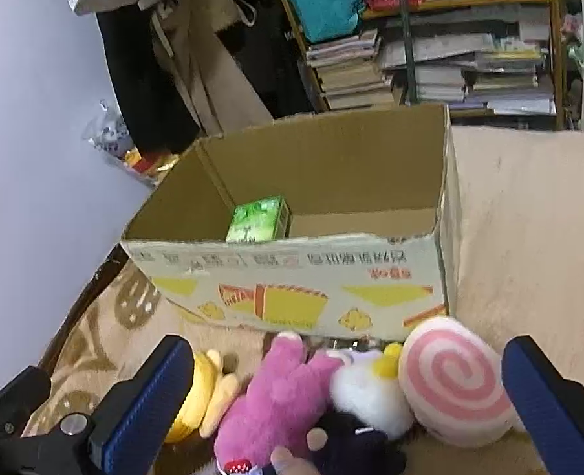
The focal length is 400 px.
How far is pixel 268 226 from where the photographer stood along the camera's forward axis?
1.194 feet

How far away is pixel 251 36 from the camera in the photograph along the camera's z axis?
3.491 feet

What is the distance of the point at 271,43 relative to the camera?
1.087 meters

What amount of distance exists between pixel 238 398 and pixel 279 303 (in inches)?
2.95

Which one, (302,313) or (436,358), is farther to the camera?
(302,313)

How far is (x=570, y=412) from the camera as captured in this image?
0.205 ft

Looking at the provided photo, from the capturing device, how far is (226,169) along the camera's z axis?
15.71 inches

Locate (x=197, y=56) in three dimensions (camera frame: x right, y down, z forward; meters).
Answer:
(-0.271, -0.487, 0.994)

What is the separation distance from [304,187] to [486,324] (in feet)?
0.687

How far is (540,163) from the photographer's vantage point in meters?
0.340

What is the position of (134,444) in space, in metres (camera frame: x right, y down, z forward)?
(-0.036, 0.045, 0.075)

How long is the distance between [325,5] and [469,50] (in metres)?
0.379

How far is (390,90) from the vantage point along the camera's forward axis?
3.311ft

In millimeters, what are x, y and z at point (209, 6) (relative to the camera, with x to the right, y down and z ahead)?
(-240, -614, 932)

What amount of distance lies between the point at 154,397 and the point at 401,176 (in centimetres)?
29.4

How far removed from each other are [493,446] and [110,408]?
22.5cm

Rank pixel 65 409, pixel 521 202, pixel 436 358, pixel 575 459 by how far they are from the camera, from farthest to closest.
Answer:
pixel 65 409 > pixel 521 202 > pixel 436 358 > pixel 575 459

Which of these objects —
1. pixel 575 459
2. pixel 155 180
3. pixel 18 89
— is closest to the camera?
pixel 575 459

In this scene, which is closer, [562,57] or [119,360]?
[119,360]

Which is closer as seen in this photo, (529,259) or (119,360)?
(529,259)

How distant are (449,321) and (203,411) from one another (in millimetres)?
177

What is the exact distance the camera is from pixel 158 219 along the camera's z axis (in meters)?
0.341

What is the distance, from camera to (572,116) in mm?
836
